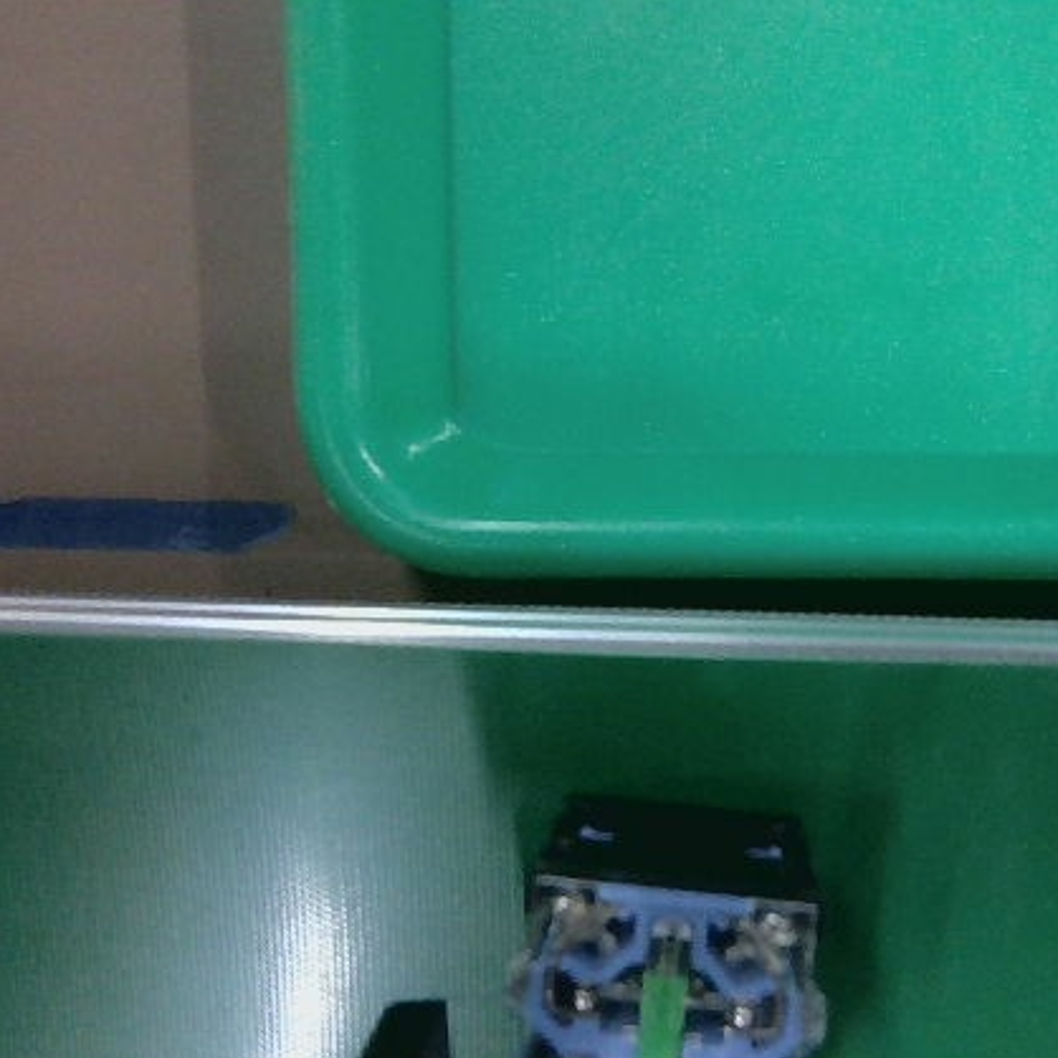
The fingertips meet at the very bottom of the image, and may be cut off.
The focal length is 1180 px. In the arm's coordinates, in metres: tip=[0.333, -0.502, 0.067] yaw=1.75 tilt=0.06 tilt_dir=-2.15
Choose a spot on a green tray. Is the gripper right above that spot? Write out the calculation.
Green tray: pixel (730, 287)
Spot straight below the gripper: (775, 1028)
Error right in the picture ≈ -0.004 m
Error up in the picture ≈ 0.112 m
Picture right, in the arm's axes = (cos(yaw), sin(yaw)) = (cos(1.75), sin(1.75)) = (-0.178, 0.984)
Picture up, in the arm's axes = (-sin(yaw), cos(yaw)) = (-0.984, -0.178)
Move = error right · picture right + error up · picture up = -0.004 · (-0.178, 0.984) + 0.112 · (-0.984, -0.178) = (-0.109, -0.024) m
New position = tip + move = (0.333, -0.502) + (-0.109, -0.024) = (0.224, -0.526) m
Distance to move = √((-0.109)² + (-0.024)²) = 0.112 m
Lined up (within 0.02 m)? 0.112 ≥ 0.02, so no
